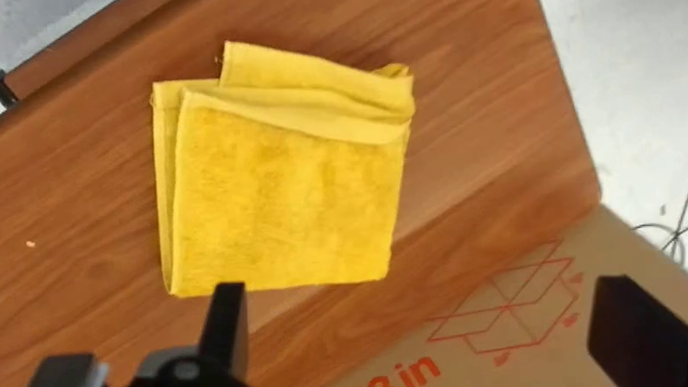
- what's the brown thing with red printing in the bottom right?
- a piece of cardboard packaging
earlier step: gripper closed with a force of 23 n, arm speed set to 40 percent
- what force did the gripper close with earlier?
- 23 n
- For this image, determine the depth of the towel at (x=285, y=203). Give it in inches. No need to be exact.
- The towel at (x=285, y=203) sits about 19 inches away.
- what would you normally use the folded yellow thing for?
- it's normally used for drying or wiping things.
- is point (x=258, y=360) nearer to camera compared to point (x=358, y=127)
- Nope.
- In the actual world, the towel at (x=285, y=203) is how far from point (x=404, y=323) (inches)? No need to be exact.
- It comes to 7 inches.
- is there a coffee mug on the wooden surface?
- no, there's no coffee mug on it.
